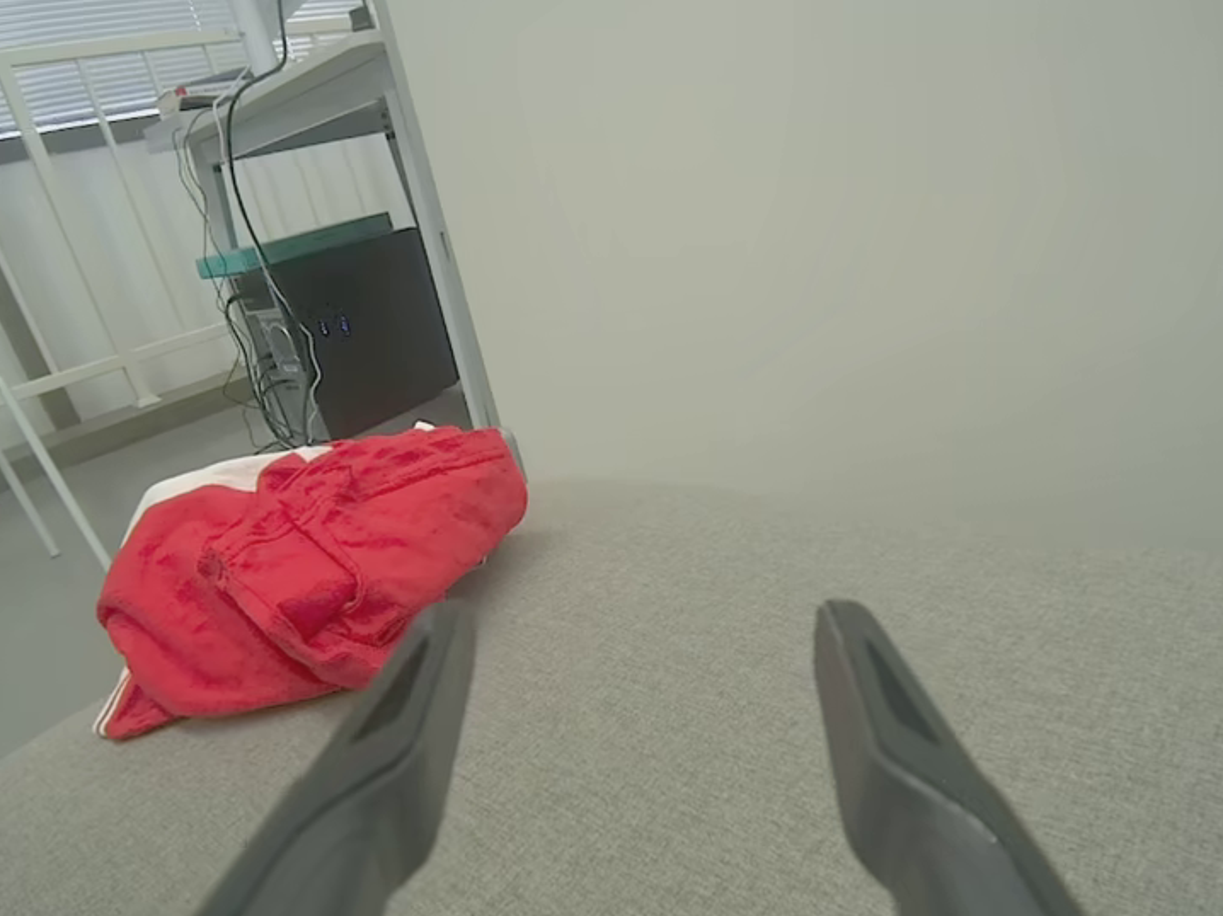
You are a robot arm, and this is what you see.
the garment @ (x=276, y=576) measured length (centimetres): 19.7
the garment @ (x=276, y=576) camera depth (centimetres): 34.8
